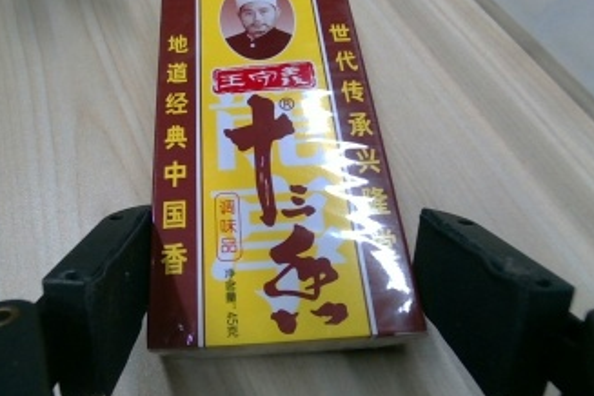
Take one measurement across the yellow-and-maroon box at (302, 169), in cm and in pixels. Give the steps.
Real size ≈ 5.5 cm
Edge pixels: (153, 169), (387, 169)
Apparent size = 387 − 153 = 234 px
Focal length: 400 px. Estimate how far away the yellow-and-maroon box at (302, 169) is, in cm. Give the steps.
Depth = focal length × real size / apparent size = 400 × 5.5 / 234 = 9.4 cm
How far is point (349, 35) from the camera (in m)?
0.113
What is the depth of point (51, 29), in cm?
15.2
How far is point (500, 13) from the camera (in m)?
0.145
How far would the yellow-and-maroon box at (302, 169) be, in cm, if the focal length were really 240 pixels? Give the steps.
Depth = focal length × real size / apparent size = 240 × 5.5 / 234 = 5.6 cm
